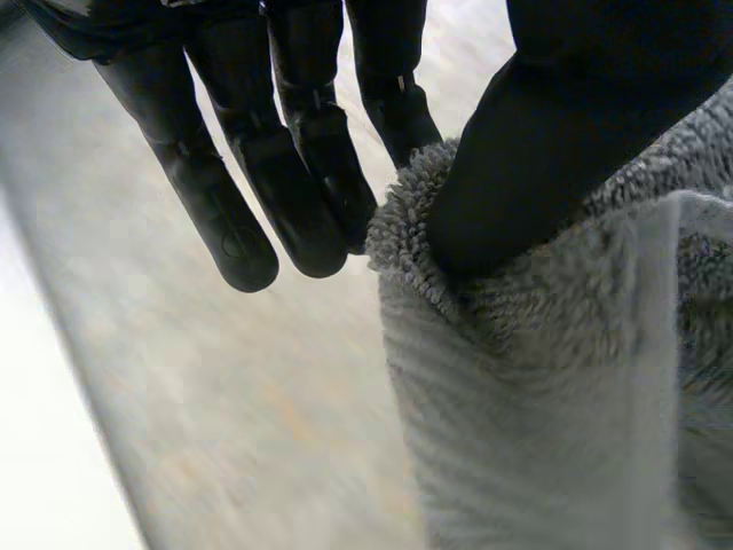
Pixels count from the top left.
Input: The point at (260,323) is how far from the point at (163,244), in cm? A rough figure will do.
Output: 21
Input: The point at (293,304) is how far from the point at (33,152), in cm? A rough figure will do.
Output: 60
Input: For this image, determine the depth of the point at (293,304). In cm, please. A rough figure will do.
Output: 59
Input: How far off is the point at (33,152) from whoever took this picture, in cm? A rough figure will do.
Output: 80
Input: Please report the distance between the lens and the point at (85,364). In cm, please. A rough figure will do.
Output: 63
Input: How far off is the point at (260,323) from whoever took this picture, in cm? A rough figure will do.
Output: 59
